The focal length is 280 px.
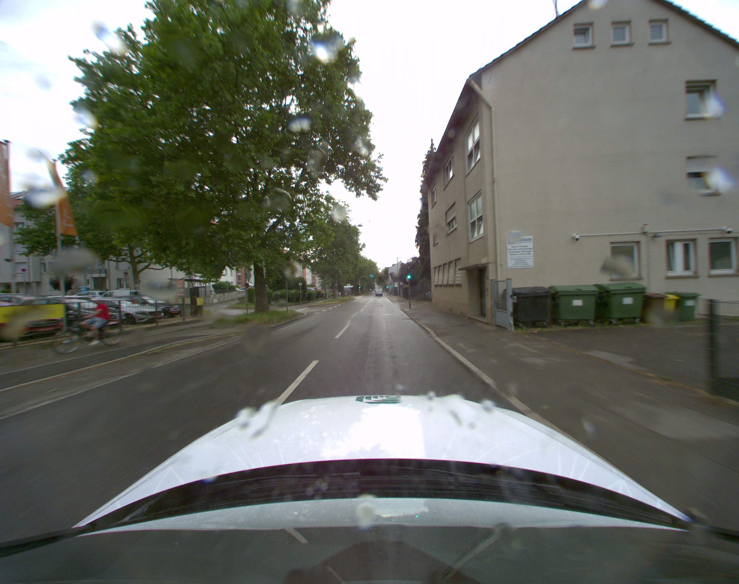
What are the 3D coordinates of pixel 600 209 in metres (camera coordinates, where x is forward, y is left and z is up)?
(10.55, -8.60, 3.06)

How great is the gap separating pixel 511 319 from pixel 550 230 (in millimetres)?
3760

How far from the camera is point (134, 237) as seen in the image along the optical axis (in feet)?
50.1

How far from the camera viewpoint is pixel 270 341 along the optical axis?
29.1 feet

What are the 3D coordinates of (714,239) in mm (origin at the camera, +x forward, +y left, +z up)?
(10584, -13026, 1936)

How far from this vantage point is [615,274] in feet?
35.0

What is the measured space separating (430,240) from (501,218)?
11.6 meters

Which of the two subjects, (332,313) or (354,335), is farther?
(332,313)

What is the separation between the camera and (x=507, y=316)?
31.2 feet

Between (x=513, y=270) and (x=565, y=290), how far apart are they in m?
1.82

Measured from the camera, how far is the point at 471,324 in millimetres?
11248

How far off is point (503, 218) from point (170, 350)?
1214 cm

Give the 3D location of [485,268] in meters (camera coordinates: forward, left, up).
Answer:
(11.00, -4.39, 0.87)

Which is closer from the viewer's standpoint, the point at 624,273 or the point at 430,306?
the point at 624,273

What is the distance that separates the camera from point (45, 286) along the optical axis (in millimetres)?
38309

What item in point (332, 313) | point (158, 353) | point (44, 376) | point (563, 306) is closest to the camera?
point (44, 376)

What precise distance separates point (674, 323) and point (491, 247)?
6.29 metres

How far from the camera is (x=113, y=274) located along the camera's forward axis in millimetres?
36769

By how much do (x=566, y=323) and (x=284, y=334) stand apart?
394 inches

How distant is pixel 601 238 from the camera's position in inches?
416

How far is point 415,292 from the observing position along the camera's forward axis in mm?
32991

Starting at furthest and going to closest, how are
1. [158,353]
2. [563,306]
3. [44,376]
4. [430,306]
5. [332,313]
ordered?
[430,306] > [332,313] > [563,306] > [158,353] > [44,376]

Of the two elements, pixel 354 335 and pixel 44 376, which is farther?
pixel 354 335
